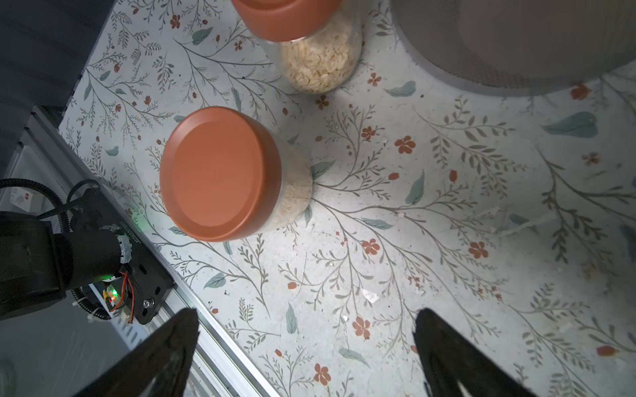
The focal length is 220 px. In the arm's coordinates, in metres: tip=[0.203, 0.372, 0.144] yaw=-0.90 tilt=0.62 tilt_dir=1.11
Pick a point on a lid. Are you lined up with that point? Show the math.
Lid: pixel (219, 170)
Going straight down, the gripper lands at: (348, 262)
Offset right in the image ≈ -0.062 m
Offset up in the image ≈ 0.068 m
Image right, in the arm's axes = (cos(yaw), sin(yaw)) = (cos(-0.90), sin(-0.90)) = (0.622, -0.783)
Image up, in the arm's axes = (-sin(yaw), cos(yaw)) = (0.783, 0.622)
Move = offset right × image right + offset up × image up = -0.062 × (0.622, -0.783) + 0.068 × (0.783, 0.622) = (0.015, 0.091) m
Goal = tip + move = (0.203, 0.372) + (0.015, 0.091) = (0.218, 0.463) m
Length of the move = √(0.015² + 0.091²) = 0.092 m
Lined up (within 0.02 m)? 0.092 ≥ 0.02, so no
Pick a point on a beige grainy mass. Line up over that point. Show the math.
Beige grainy mass: pixel (319, 60)
Going straight down, the gripper lands at: (348, 262)
Offset right in the image ≈ -0.015 m
Offset up in the image ≈ 0.165 m
Image right, in the arm's axes = (cos(yaw), sin(yaw)) = (cos(-0.90), sin(-0.90)) = (0.622, -0.783)
Image up, in the arm's axes = (-sin(yaw), cos(yaw)) = (0.783, 0.622)
Move = offset right × image right + offset up × image up = -0.015 × (0.622, -0.783) + 0.165 × (0.783, 0.622) = (0.120, 0.114) m
Goal = tip + move = (0.203, 0.372) + (0.120, 0.114) = (0.323, 0.486) m
Length of the move = √(0.120² + 0.114²) = 0.166 m
Lined up before the move (within 0.02 m)? 0.166 ≥ 0.02, so no
